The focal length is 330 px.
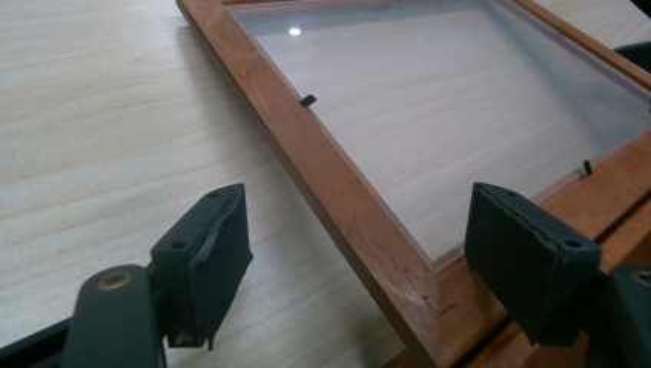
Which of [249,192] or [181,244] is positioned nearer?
[181,244]

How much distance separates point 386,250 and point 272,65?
88 millimetres

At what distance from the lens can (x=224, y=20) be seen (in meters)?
0.150

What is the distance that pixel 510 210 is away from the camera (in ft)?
0.262

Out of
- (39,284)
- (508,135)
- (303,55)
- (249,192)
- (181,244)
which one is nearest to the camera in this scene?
(181,244)

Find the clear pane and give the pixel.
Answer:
[461, 100]

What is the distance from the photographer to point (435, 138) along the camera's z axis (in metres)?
0.189

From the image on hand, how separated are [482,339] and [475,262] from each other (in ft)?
0.065

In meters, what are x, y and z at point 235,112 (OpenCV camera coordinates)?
(-0.042, -0.033, 0.157)

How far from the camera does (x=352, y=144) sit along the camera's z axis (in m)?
0.168

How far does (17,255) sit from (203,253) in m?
0.083

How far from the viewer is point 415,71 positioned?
0.697 ft

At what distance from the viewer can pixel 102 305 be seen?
5.5 cm

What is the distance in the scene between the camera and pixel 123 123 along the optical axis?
0.451ft

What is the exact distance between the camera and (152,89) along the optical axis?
149 mm

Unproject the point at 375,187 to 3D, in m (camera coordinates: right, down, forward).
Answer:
(0.025, 0.002, 0.160)

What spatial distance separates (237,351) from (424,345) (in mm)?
66

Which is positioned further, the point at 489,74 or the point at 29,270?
the point at 489,74
